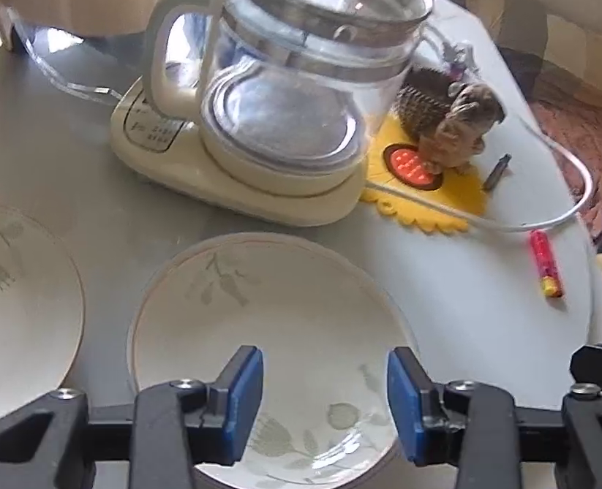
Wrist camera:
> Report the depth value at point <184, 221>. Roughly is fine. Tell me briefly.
Somewhere near 18 inches.
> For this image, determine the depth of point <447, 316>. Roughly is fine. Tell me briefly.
Looks like 19 inches.
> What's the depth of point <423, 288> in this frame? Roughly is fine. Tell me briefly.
Estimated at 19 inches.
